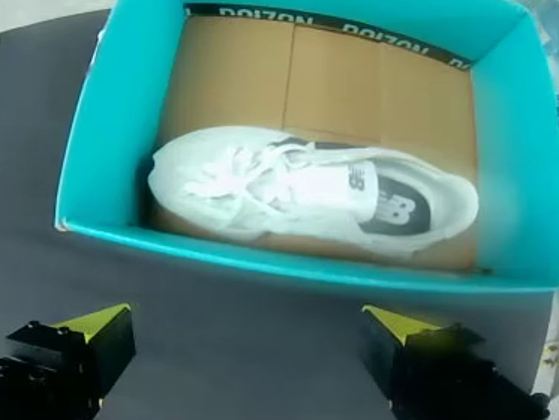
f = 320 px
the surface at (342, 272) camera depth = 7.2 inches
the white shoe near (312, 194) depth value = 9.2 inches
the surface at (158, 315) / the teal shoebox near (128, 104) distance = 8.8 inches
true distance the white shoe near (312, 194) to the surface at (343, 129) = 5.6 inches
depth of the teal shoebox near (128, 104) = 9.6 inches
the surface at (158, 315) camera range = 12.5 inches
